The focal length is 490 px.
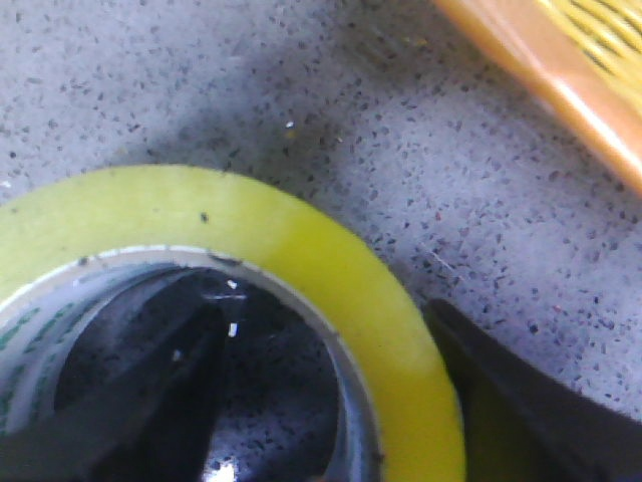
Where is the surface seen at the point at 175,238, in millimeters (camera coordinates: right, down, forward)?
(-24, 3, 80)

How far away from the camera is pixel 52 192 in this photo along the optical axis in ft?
0.268

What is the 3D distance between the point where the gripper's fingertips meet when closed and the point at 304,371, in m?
0.015

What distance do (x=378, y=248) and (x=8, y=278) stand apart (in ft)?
0.281

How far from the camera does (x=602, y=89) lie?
0.082m

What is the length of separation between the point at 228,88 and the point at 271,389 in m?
0.081

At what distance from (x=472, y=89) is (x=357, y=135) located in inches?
1.40

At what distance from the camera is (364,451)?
3.36 inches

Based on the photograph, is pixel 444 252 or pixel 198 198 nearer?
pixel 198 198

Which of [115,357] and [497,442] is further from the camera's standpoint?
[115,357]

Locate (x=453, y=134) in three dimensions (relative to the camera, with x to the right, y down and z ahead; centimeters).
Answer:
(3.7, -2.4, 13.9)

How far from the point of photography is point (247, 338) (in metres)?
0.129

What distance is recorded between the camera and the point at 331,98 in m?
0.138

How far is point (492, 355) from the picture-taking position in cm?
8.7

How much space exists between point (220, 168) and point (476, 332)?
0.254 feet

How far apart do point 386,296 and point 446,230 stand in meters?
0.058

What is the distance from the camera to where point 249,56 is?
138mm

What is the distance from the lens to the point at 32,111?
5.21 inches

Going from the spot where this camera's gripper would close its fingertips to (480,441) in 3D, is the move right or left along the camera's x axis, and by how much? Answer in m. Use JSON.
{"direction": "right", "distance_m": 0.026}

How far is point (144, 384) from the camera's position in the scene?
2.96 inches

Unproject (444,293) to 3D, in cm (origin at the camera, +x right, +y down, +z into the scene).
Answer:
(3.3, 2.0, 13.4)

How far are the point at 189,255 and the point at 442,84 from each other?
9.3 cm

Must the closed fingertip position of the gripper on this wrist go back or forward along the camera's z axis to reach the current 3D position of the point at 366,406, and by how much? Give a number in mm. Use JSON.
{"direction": "back", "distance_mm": 34}

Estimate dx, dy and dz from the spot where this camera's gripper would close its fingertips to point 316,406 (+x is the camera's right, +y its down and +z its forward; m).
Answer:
(-0.001, 0.015, 0.013)
